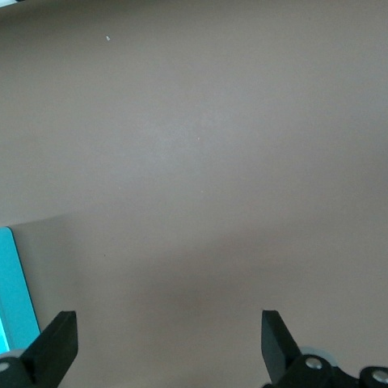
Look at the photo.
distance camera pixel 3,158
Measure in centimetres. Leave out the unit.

55.3

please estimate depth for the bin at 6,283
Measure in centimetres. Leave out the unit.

50.3

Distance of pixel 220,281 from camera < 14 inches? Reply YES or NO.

NO.

